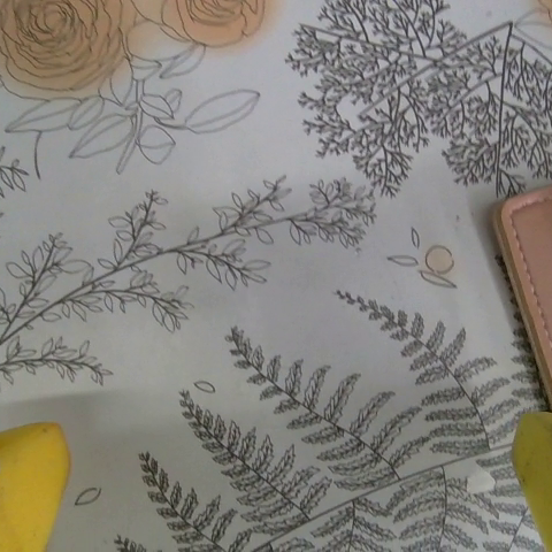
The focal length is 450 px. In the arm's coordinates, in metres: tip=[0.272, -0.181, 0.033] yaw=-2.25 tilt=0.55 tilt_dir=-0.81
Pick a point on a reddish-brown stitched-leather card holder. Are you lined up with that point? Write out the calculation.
Reddish-brown stitched-leather card holder: pixel (531, 229)
Spot straight below the gripper: (283, 420)
Offset right in the picture ≈ 0.063 m
Offset up in the picture ≈ 0.047 m
Picture right, in the arm's axes = (cos(yaw), sin(yaw)) = (cos(-2.25), sin(-2.25)) = (-0.628, -0.778)
Picture up, in the arm's axes = (-sin(yaw), cos(yaw)) = (0.778, -0.628)
Move = offset right * picture right + offset up * picture up = 0.063 * (-0.628, -0.778) + 0.047 * (0.778, -0.628) = (-0.003, -0.079) m
Goal = tip + move = (0.272, -0.181) + (-0.003, -0.079) = (0.269, -0.260) m
Distance to move = sqrt((-0.003)^2 + (-0.079)^2) = 0.079 m
Lined up (within 0.02 m)? 0.079 >= 0.02, so no
